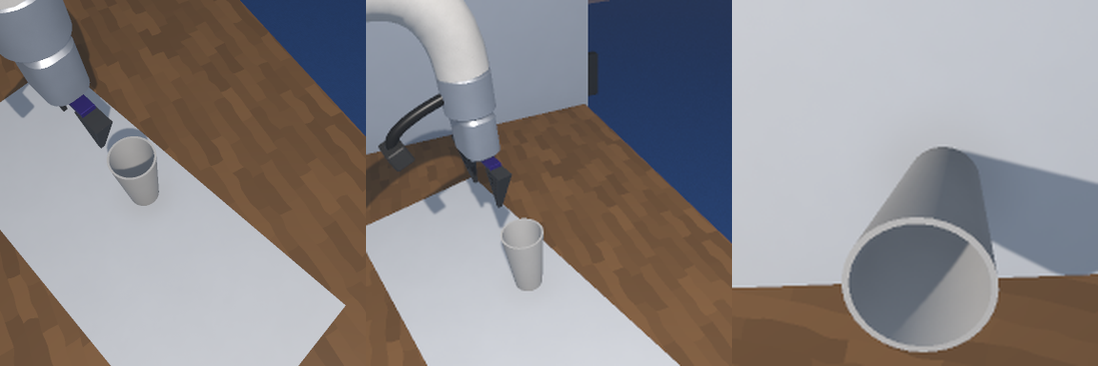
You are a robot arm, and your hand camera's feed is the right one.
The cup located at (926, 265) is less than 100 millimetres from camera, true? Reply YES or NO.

NO

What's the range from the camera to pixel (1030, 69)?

276 millimetres

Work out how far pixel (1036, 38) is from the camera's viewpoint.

268 millimetres

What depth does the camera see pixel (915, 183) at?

243 millimetres

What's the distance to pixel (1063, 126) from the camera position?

287 millimetres

